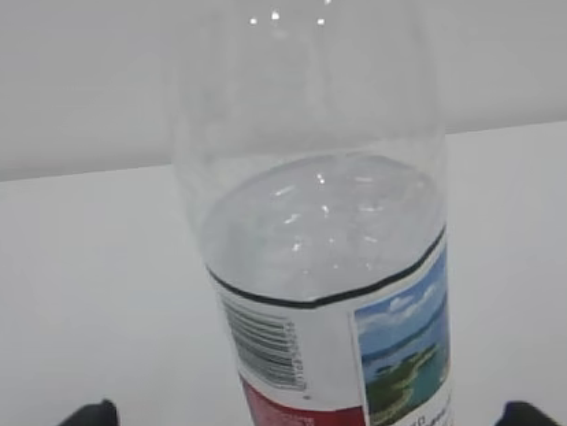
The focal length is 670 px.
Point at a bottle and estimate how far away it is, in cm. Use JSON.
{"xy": [310, 137], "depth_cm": 46.9}
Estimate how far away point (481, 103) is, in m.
0.449
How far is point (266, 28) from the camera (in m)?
0.424
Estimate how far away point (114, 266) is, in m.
0.389
